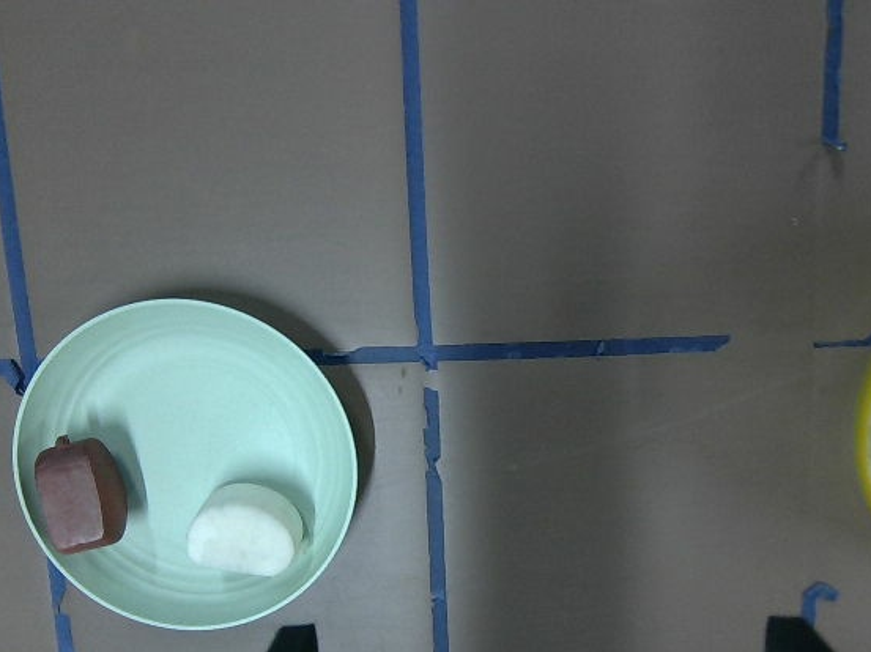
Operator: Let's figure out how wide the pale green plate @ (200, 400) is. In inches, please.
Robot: Around 7.8 in across.
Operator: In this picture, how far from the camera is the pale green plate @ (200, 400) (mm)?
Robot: It's roughly 444 mm from the lens.
